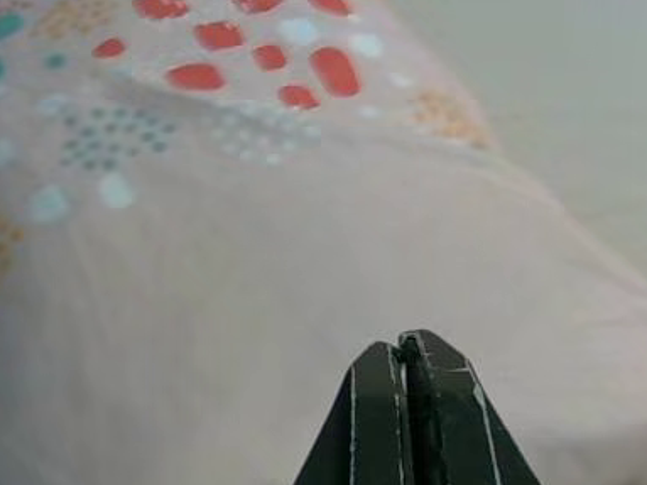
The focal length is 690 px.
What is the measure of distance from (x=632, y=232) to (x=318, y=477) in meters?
0.465

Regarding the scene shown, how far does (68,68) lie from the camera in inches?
16.78

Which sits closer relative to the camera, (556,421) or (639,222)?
(556,421)

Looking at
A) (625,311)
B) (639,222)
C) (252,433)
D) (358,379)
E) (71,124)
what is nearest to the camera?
(358,379)

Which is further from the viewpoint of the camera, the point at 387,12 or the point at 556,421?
the point at 387,12

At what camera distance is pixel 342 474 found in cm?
7.6

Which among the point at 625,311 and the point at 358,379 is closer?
the point at 358,379

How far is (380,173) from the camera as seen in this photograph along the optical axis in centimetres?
37.1

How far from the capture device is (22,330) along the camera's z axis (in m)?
0.335

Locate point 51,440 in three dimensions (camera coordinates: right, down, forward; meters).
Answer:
(-0.116, 0.085, 0.299)

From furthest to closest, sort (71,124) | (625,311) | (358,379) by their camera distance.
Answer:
(71,124)
(625,311)
(358,379)

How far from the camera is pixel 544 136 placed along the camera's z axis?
1.761 ft

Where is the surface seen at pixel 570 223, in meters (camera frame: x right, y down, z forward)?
(0.136, -0.010, 0.377)

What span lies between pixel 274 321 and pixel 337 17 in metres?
0.238

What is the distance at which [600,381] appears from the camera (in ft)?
0.967

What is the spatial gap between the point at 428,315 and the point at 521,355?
0.145 ft

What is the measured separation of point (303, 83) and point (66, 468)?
0.245m

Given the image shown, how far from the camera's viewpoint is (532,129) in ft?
1.777

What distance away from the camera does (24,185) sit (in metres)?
0.382

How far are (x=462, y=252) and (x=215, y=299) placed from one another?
0.119m

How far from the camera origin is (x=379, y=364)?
0.095 metres

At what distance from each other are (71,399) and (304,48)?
0.248m

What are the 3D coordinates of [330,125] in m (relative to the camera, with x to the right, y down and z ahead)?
(0.005, -0.064, 0.394)
